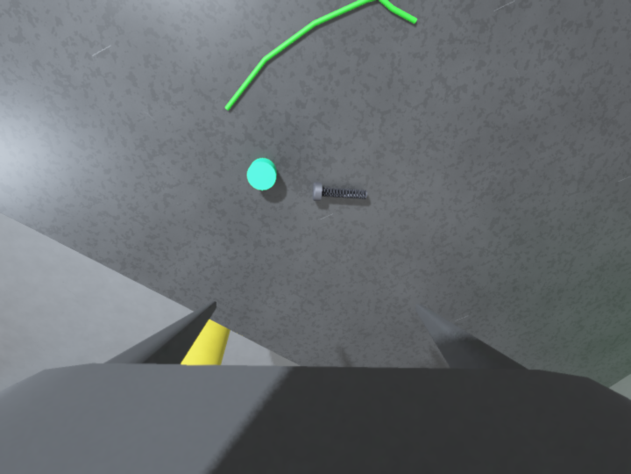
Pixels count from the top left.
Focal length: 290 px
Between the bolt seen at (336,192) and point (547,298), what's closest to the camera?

the bolt seen at (336,192)

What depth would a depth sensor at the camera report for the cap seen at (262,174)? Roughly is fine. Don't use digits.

twenty-seven centimetres

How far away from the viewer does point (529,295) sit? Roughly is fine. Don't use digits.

thirty-eight centimetres

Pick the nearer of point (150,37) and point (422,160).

point (150,37)

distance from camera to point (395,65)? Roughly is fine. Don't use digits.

twenty-six centimetres

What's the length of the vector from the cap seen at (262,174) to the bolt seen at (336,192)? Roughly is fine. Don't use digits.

eight centimetres

